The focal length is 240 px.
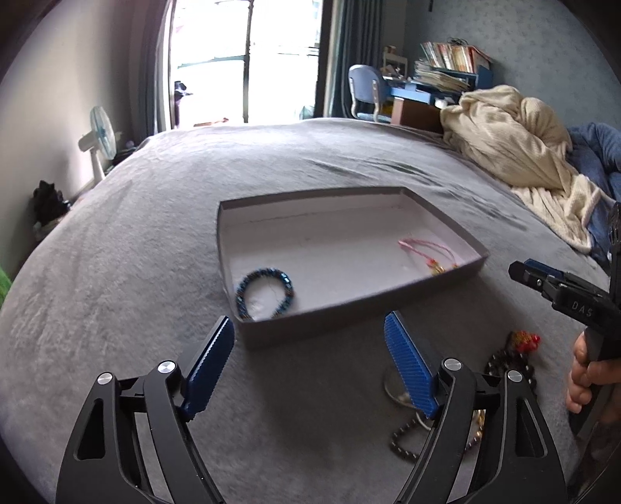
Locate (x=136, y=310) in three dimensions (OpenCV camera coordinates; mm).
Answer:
(-160, 50, 173)

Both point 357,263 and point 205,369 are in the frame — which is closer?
point 205,369

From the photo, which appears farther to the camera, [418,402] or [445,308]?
[445,308]

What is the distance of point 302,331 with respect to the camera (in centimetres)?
16.6

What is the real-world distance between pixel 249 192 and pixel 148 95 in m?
2.29

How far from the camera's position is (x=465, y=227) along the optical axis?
35.6 centimetres

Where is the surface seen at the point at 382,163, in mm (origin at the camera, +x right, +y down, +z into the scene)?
(189, -245, 576)

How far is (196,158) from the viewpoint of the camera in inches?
20.38

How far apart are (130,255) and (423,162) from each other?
2.705 ft

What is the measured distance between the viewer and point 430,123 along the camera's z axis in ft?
3.52

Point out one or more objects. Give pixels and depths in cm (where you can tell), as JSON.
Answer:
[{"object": "cream blanket", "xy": [516, 155]}, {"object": "shallow grey box", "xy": [349, 310], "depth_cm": 17.0}, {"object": "grey bedspread", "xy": [117, 271], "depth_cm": 20.5}, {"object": "blue beaded bracelet", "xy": [264, 293]}]

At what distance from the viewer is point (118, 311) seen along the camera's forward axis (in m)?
0.17

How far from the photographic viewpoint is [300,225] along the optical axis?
30.8 centimetres

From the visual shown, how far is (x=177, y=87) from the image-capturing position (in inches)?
75.61

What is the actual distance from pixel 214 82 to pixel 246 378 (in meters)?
3.04

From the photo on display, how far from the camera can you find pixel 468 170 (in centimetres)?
77.0

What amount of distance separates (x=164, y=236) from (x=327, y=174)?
0.34 m

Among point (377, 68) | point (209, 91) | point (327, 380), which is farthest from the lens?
point (209, 91)
